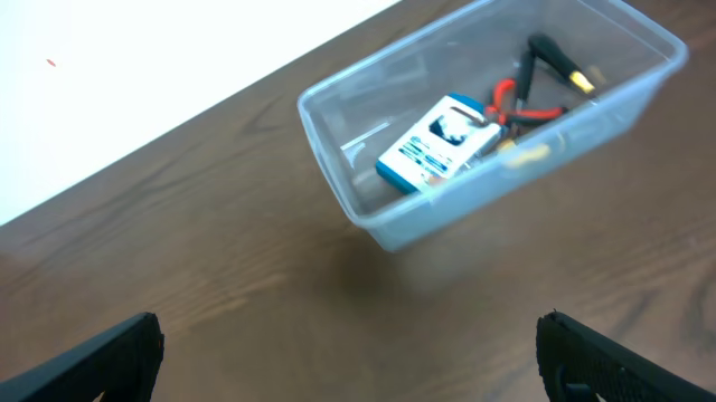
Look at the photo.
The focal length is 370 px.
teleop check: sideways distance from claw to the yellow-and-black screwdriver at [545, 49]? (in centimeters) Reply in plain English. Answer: I need to move sideways to line up with the yellow-and-black screwdriver at [545, 49], and the move is 21.7 cm right.
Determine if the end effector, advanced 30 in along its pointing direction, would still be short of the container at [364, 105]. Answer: no
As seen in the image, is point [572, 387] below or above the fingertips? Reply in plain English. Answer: Point [572, 387] appears below the fingertips in the image.
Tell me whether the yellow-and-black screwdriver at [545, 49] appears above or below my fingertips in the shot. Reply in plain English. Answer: In the shot, the yellow-and-black screwdriver at [545, 49] is above the fingertips.
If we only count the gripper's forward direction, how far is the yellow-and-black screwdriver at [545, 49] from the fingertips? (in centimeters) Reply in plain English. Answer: Projected onto the approach axis, the distance from the fingertips to the yellow-and-black screwdriver at [545, 49] comes to 38.7 cm.
